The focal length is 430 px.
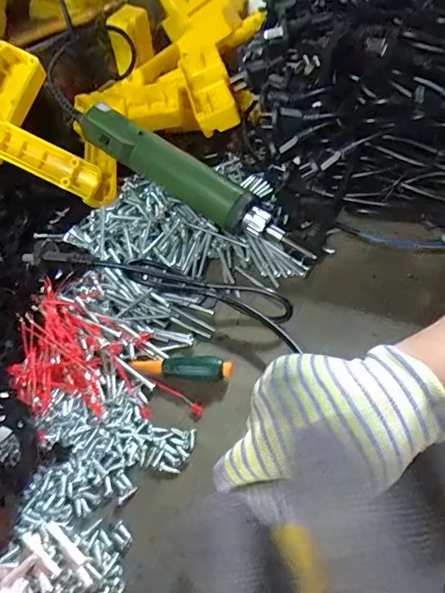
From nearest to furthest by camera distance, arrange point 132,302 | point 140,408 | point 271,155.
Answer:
1. point 140,408
2. point 132,302
3. point 271,155

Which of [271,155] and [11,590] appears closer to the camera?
[11,590]

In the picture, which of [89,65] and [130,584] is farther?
[89,65]

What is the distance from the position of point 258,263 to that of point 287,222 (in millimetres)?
50

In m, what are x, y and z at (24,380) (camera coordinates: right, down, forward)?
(-0.136, 0.058, 0.300)

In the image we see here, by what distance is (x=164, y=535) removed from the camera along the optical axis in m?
0.261

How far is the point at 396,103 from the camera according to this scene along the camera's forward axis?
385mm

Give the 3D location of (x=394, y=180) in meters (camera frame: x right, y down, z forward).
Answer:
(0.164, -0.111, 0.414)

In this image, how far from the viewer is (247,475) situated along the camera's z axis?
21.7 centimetres

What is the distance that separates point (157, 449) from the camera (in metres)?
0.290

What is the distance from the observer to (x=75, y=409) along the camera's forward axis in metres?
0.300

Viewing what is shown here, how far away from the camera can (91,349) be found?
320mm

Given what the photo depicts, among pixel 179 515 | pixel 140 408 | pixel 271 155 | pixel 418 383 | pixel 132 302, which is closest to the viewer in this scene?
pixel 418 383

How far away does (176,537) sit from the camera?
0.260 m

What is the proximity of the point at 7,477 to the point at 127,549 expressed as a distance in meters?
0.085

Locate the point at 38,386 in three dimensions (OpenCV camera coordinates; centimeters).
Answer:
(-12.7, 6.3, 30.1)

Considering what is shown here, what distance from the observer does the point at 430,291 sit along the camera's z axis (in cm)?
35.7

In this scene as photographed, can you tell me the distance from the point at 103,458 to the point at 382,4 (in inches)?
17.52

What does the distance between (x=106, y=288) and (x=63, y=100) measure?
0.190m

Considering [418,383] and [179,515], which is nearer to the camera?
[418,383]

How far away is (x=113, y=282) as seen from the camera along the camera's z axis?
14.12 inches

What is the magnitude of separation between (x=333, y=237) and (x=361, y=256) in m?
0.031

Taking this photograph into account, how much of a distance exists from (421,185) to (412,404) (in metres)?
0.256
